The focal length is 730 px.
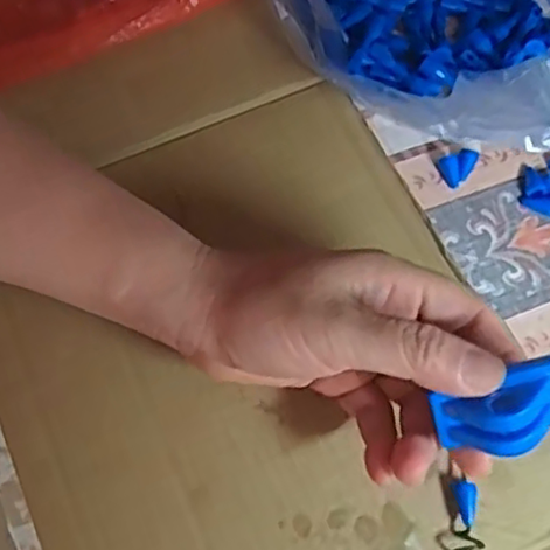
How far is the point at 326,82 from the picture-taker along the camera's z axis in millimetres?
387

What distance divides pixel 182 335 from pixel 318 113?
0.160m

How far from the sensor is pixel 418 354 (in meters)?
0.260

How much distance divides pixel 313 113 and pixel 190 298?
0.504ft

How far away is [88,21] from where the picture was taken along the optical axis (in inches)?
14.07

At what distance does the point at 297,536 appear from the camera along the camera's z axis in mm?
319

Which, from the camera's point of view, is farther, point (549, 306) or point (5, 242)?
point (549, 306)

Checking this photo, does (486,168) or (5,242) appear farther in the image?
(486,168)

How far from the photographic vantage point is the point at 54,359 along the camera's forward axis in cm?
31.8

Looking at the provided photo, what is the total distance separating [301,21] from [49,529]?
10.33 inches

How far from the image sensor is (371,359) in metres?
0.262

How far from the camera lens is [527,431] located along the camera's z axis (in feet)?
0.892

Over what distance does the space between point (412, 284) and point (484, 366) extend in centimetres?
4.2

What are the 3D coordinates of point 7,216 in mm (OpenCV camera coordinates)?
(-106, -23, 278)

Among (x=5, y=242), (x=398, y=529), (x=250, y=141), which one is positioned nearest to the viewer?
(x=5, y=242)

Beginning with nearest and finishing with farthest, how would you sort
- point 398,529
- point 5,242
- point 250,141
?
point 5,242, point 398,529, point 250,141

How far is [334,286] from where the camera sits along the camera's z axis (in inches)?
10.72

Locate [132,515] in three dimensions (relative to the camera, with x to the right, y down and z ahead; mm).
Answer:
(-60, 99, 307)

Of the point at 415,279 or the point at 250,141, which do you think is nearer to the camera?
the point at 415,279

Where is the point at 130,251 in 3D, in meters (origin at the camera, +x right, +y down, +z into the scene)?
(-0.056, -0.009, 0.277)

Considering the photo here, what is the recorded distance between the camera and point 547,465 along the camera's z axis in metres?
0.351

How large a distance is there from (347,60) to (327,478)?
0.683ft
